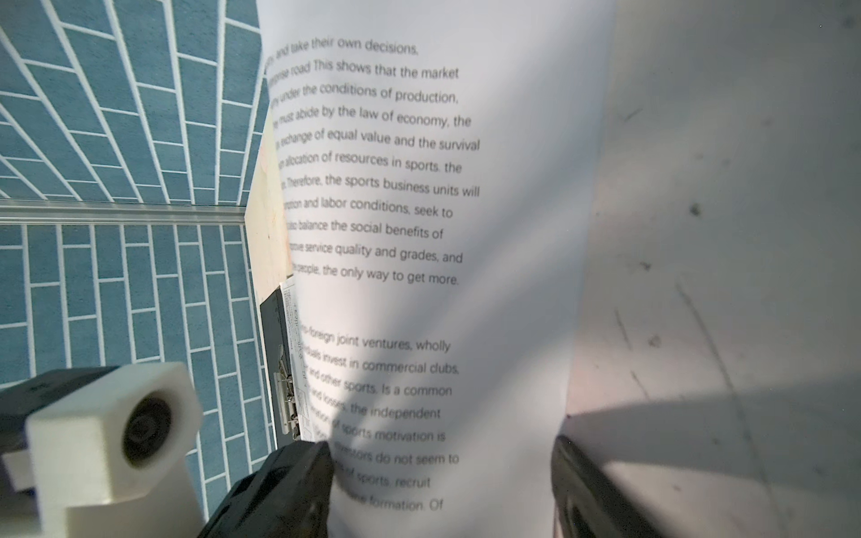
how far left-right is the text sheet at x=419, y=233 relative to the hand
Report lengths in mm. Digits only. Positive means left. 4
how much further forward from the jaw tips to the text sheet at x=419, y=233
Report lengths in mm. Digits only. 19
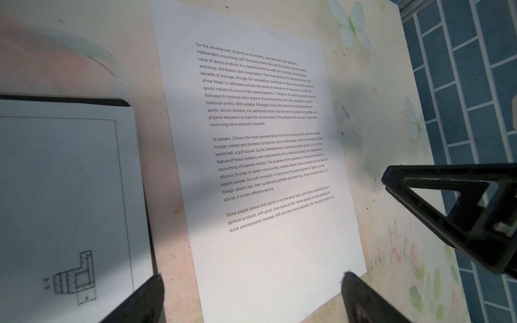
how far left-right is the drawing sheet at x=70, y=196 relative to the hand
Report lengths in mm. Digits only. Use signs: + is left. 111
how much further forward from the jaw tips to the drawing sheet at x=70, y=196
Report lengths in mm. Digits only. 34
